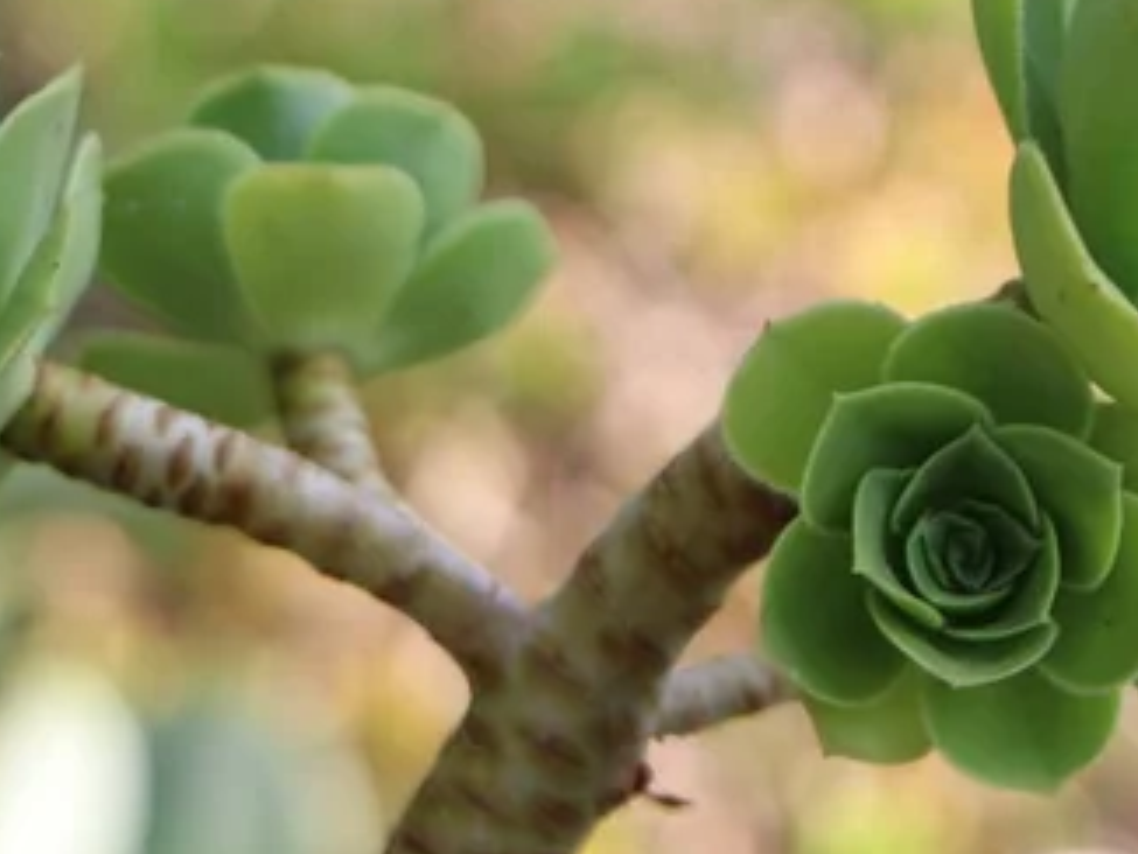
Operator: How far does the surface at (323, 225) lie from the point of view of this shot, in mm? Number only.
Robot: 473
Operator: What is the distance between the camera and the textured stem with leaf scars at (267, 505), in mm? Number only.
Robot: 438
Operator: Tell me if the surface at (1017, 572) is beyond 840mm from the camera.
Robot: no
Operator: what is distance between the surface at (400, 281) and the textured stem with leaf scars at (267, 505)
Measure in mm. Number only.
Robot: 61
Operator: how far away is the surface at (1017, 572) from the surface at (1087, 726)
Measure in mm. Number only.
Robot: 21
